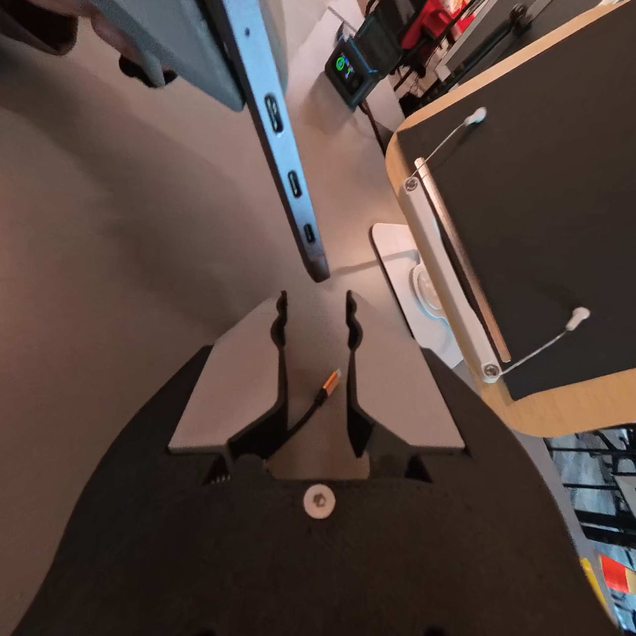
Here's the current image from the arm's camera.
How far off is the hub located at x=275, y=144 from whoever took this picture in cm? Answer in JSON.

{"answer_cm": 8.4}

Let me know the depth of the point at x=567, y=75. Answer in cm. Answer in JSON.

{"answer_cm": 23.5}

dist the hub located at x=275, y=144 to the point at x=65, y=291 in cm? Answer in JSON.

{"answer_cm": 14.8}

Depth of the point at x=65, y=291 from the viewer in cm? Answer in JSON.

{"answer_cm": 14.8}

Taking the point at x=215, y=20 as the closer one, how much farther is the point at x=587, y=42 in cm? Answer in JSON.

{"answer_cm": 16.7}

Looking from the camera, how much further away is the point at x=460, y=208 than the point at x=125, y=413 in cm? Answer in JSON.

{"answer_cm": 11.4}

